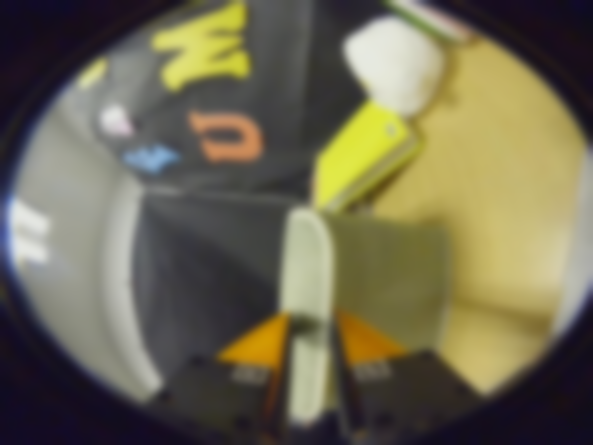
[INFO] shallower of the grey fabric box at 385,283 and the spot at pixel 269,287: the grey fabric box at 385,283
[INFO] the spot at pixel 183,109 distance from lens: 52 centimeters
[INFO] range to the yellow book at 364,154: 30 centimeters
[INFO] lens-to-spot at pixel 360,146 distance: 31 centimeters
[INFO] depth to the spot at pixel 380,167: 27 centimeters
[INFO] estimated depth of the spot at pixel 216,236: 102 centimeters
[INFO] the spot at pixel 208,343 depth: 85 centimeters
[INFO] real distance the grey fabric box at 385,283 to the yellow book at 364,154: 25 centimeters
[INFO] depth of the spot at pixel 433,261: 15 centimeters
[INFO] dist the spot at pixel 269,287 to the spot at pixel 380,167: 86 centimeters
